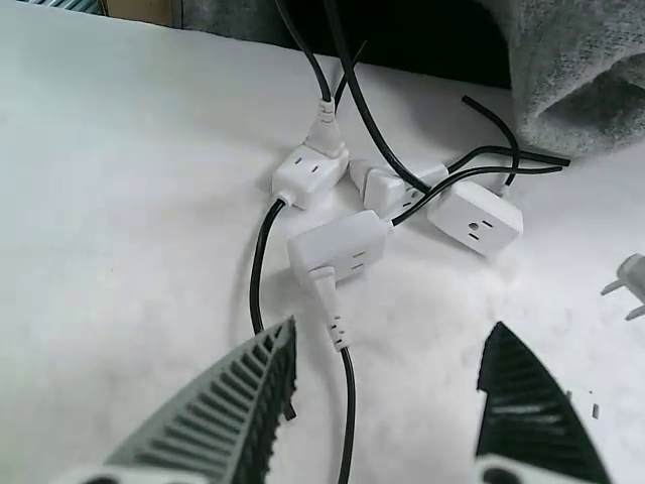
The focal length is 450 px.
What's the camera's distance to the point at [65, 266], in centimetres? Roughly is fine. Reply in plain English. Along the camera's viewing axis, the point at [65, 266] is 23 centimetres out.
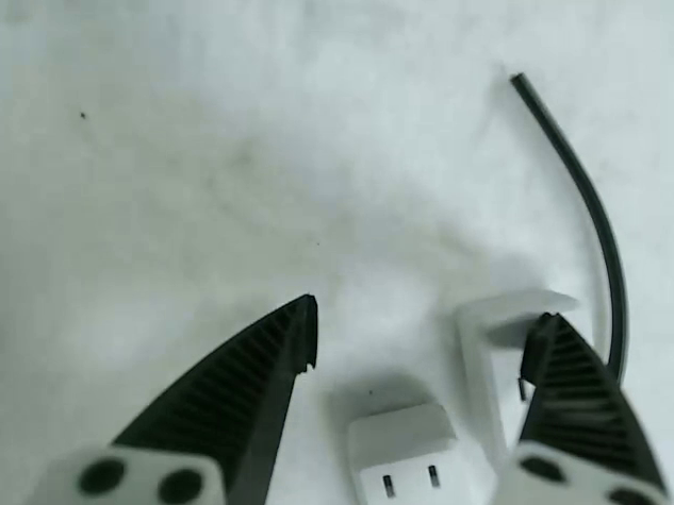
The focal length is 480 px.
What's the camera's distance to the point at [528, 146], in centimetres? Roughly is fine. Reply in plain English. Along the camera's viewing axis, the point at [528, 146] is 13 centimetres out.
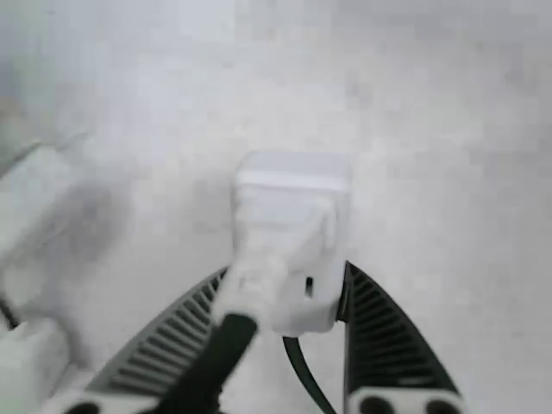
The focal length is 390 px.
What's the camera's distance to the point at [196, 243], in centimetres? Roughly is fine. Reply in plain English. Along the camera's viewing axis, the point at [196, 243] is 19 centimetres out.
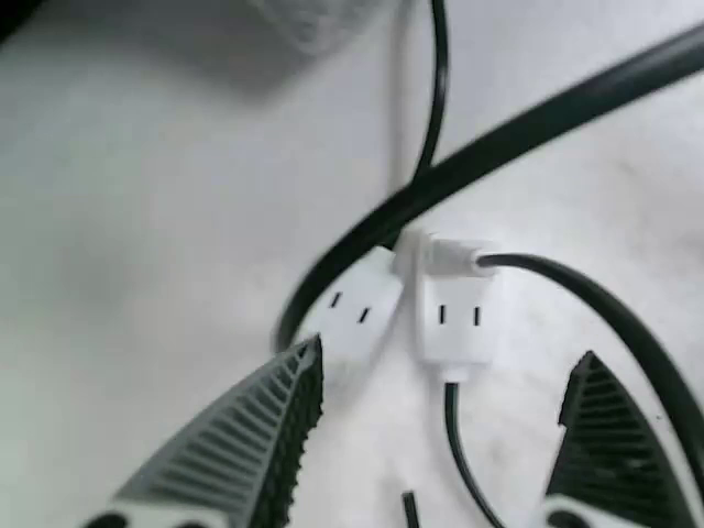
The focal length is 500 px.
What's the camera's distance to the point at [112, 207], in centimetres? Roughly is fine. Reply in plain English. Along the camera's viewing axis, the point at [112, 207] is 24 centimetres out.
